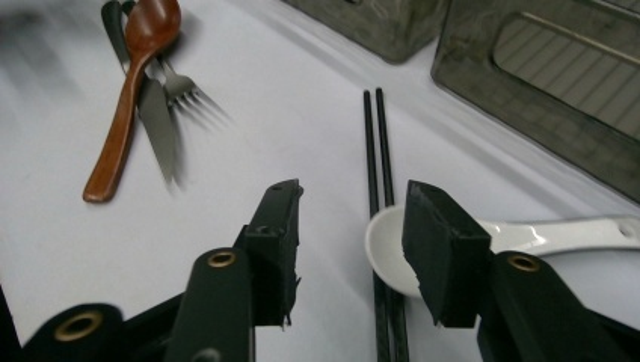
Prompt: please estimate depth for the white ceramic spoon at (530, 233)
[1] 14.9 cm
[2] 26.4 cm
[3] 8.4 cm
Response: 1

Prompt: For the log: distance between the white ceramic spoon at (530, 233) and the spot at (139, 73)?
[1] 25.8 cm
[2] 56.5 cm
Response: 1

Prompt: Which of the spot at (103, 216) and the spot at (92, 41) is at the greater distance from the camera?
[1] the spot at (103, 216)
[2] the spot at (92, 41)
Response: 2

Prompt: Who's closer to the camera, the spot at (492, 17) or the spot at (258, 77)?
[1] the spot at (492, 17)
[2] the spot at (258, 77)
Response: 1

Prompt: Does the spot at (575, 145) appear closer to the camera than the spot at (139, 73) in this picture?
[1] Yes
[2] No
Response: 1

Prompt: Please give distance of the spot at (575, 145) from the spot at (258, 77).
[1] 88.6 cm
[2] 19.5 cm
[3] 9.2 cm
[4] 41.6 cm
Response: 2

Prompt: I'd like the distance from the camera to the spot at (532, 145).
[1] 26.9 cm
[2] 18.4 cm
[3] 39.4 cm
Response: 2

